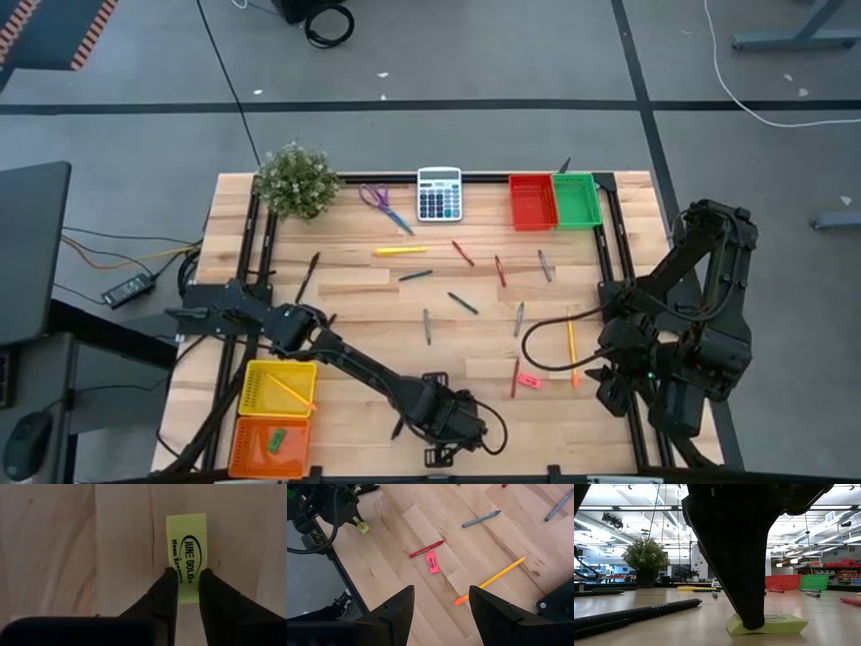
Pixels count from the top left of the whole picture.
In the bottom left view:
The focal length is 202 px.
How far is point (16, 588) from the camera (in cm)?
10.1
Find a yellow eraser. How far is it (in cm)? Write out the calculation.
Position in the image: (187, 557)
Opposite edges: (186, 515), (188, 603)
Size in pixels = sqrt((188 - 186)**2 + (603 - 515)**2) = 88 px
Actual size ~ 4.6 cm
Depth = focal length * actual size / size in pixels = 202 * 4.6 / 88 = 10.6 cm
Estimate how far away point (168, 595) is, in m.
0.074
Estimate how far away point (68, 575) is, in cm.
10.3
